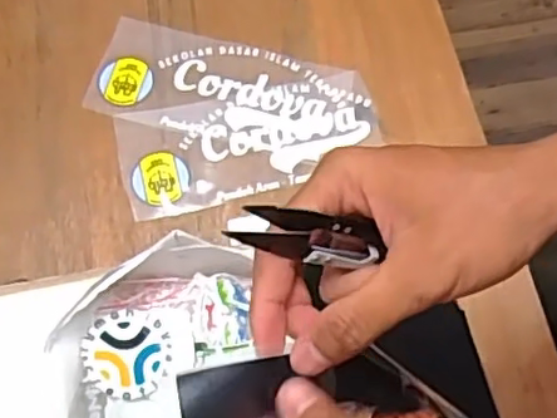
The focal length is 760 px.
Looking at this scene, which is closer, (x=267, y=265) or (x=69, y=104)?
(x=267, y=265)

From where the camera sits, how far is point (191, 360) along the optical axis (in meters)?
0.463

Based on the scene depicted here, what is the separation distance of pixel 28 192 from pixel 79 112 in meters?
0.092

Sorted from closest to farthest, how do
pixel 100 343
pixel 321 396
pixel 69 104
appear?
pixel 321 396 < pixel 100 343 < pixel 69 104

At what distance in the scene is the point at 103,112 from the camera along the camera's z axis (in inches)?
28.80

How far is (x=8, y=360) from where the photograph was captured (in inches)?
19.29

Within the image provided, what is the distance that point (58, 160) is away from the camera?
0.720 m

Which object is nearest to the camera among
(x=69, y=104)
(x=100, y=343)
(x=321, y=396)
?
(x=321, y=396)

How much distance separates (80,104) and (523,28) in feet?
4.205

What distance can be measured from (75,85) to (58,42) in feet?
0.180

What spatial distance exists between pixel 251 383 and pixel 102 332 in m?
0.191

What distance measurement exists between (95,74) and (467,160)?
522 mm

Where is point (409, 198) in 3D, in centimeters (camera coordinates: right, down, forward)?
(5.2, -0.4, 29.6)

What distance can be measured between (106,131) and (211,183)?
0.118 meters

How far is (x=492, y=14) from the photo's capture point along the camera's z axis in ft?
5.656

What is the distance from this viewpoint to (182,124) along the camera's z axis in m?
0.730

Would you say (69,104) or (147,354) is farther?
(69,104)

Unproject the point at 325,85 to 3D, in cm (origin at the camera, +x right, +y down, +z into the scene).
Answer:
(4.7, -12.2, 74.7)

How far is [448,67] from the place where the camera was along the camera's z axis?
76.2cm

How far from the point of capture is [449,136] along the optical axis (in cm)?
72.5

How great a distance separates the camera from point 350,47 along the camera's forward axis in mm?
761

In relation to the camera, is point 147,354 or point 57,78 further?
point 57,78

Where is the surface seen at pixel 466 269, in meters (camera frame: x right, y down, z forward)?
(0.071, 0.023, 0.284)
